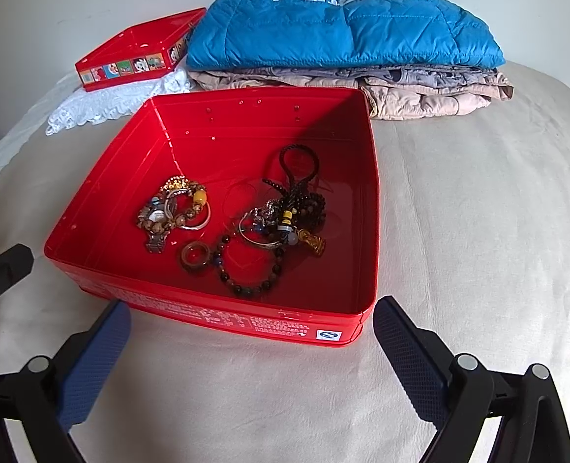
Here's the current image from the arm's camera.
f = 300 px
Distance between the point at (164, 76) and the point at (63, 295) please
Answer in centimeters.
~36.3 centimeters
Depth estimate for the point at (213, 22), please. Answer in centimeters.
~37.0 centimeters
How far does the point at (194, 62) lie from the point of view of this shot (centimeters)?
~38.0 centimeters
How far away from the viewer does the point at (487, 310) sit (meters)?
~0.202 meters
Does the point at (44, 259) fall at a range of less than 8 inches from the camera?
no
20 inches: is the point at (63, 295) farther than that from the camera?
no
